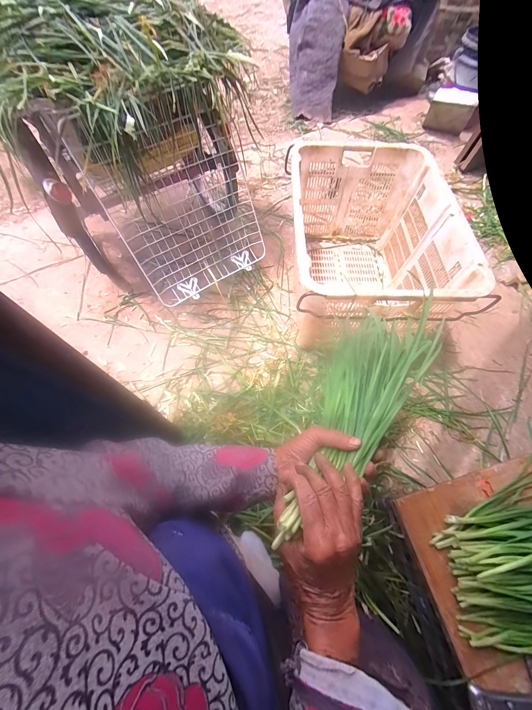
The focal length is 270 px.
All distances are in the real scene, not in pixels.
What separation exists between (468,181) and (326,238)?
1069 millimetres

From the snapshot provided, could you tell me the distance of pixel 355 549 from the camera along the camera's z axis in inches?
10.92

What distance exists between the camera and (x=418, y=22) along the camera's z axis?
174.4cm

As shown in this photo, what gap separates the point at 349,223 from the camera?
125.4cm

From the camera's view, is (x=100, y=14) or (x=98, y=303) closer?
(x=100, y=14)

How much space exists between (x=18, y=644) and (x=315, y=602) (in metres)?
0.24

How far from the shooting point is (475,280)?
720 mm

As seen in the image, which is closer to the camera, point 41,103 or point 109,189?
point 41,103

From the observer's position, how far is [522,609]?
0.42 meters

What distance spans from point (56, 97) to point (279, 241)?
89.1cm

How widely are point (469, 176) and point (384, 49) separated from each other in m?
1.01

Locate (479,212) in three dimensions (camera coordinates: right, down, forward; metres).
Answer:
(1.126, -0.750, 1.429)

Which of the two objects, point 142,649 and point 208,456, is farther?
point 208,456

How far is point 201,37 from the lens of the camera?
2.297 ft

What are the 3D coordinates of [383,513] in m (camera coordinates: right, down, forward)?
(0.314, 0.424, 0.724)

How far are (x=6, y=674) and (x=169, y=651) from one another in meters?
0.09

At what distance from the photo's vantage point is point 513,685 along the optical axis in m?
0.41

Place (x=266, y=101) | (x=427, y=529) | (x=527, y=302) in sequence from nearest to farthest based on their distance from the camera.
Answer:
(x=427, y=529)
(x=527, y=302)
(x=266, y=101)

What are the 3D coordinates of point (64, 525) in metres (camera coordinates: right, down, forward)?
(-0.128, 0.108, 0.172)

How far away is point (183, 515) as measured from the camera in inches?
12.98

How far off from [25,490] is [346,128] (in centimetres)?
238.3

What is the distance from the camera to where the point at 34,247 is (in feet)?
3.96

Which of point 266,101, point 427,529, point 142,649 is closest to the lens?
point 142,649
